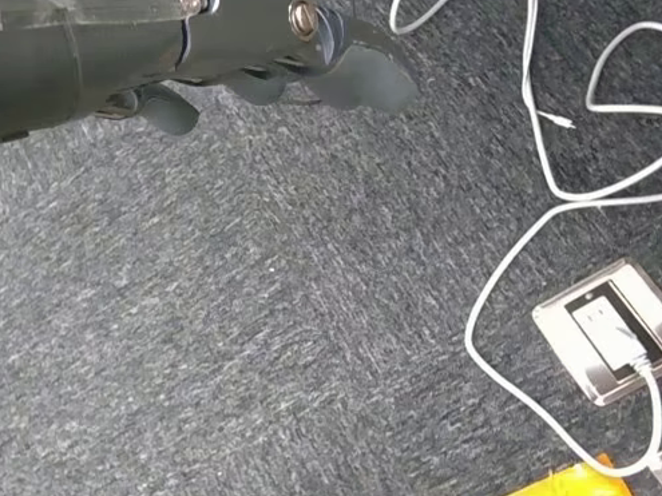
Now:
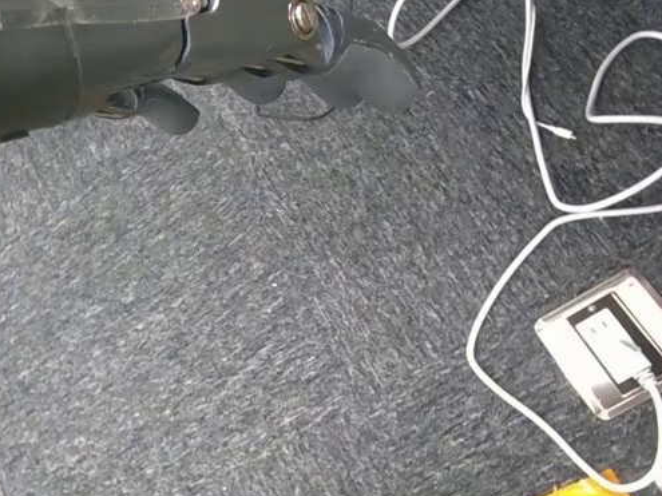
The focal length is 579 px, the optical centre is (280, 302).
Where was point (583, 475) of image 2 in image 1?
[578, 459]
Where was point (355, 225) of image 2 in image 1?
[354, 210]
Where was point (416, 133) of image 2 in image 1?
[416, 119]
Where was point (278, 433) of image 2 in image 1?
[275, 418]
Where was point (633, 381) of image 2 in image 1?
[628, 368]
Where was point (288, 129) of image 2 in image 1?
[286, 113]
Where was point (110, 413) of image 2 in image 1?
[103, 398]
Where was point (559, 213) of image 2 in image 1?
[558, 201]
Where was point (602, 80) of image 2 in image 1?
[602, 70]
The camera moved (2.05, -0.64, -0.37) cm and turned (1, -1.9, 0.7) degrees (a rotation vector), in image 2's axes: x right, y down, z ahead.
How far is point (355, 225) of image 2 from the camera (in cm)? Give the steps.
Same point in image 1: (354, 210)
Lens distortion: small
With the camera's turn undone = (354, 210) rotated by (-1, 1.9, -0.7) degrees = (372, 219)
Disparity in x = 372 - 355 = 17 px
Pixels from centre = 372 - 280 = 92 px
Depth = (focal length * move right - pixels from centre * move ahead) / disparity = (579 * 2.05 - 92 * (-0.37)) / 17 = (1186.95 - (-34.04)) / 17 = 1220.99 / 17 = 71.8 cm
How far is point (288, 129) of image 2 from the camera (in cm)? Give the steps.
Same point in image 1: (286, 113)
Lens distortion: small
With the camera's turn undone = (286, 113) rotated by (-1, 1.9, -0.7) degrees = (303, 124)
Disparity in x = 303 - 288 = 15 px
Pixels from centre = 303 - 280 = 23 px
Depth = (focal length * move right - pixels from centre * move ahead) / disparity = (579 * 2.05 - 23 * (-0.37)) / 15 = (1186.95 - (-8.51)) / 15 = 1195.46 / 15 = 79.7 cm
